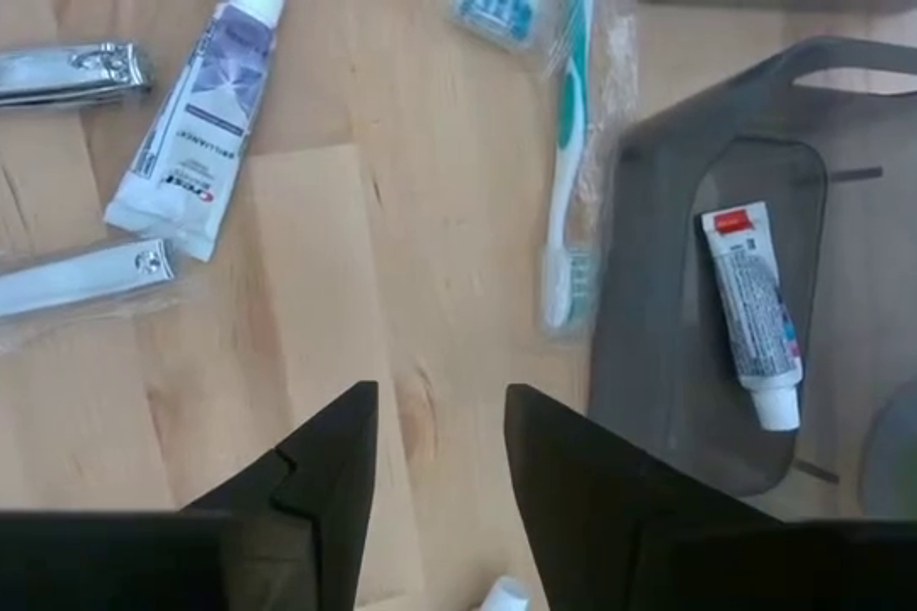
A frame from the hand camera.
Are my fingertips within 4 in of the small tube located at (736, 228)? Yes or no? no
